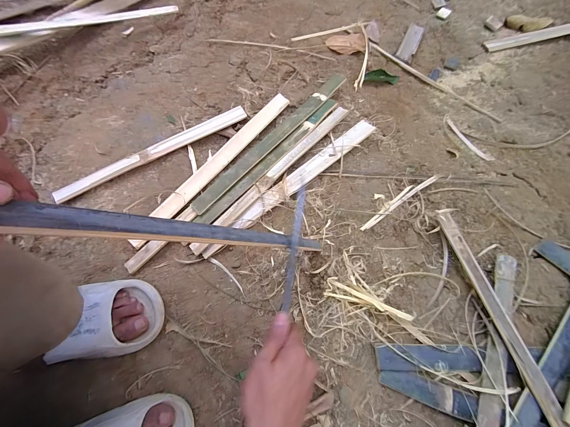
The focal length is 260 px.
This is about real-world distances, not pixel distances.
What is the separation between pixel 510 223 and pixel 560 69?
0.407 metres

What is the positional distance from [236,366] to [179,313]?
131 millimetres

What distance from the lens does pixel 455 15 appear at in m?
0.628

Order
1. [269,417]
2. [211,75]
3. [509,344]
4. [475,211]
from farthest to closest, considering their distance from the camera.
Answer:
[211,75] → [475,211] → [509,344] → [269,417]

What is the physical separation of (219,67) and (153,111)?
18.2 cm

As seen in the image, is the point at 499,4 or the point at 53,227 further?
the point at 499,4

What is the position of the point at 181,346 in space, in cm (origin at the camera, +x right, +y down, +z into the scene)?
(-16.7, 21.5, 41.9)

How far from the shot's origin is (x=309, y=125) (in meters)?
0.516

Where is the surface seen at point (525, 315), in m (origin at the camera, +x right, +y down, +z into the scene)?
(0.385, 0.162, 0.413)

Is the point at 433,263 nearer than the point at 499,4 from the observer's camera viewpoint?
Yes

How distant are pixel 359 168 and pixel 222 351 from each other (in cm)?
40.3

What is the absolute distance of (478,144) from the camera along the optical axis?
0.518 m

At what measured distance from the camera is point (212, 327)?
16.95 inches

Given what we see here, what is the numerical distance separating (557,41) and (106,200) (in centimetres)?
103.5

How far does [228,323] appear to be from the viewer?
1.413ft

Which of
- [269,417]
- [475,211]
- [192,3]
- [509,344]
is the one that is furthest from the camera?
[192,3]

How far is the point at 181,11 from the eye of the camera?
694 mm

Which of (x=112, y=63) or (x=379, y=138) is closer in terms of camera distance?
(x=379, y=138)

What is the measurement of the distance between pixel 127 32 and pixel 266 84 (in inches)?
16.39

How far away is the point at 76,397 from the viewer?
403 mm

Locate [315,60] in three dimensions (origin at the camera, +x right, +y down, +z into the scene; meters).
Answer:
(0.070, -0.350, 0.590)

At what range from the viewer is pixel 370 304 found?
0.401 metres

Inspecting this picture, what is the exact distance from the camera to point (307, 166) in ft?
1.614
